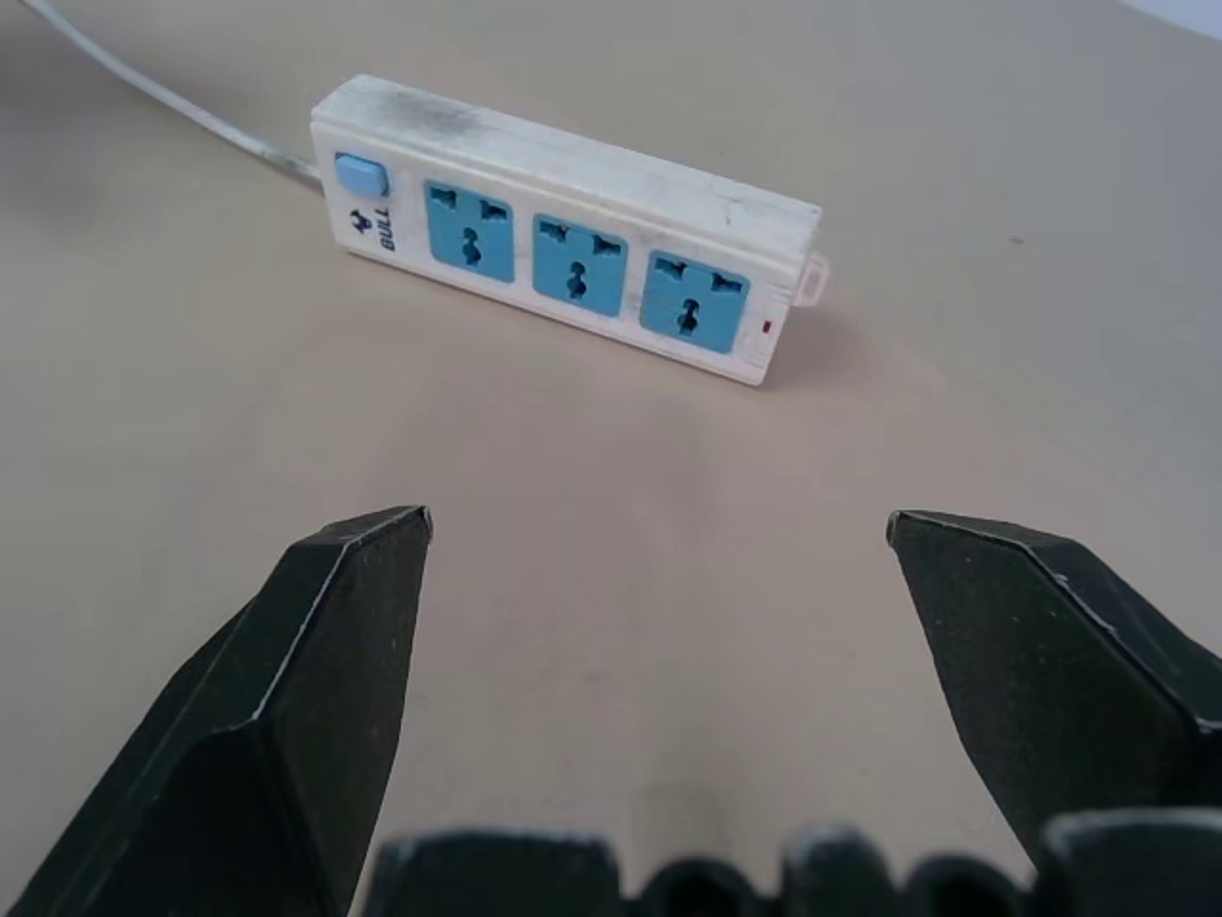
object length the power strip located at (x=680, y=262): 18.7 centimetres
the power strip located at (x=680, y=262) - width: 6.1 centimetres
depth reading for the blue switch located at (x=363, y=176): 25.3 centimetres
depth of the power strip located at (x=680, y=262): 23.8 centimetres
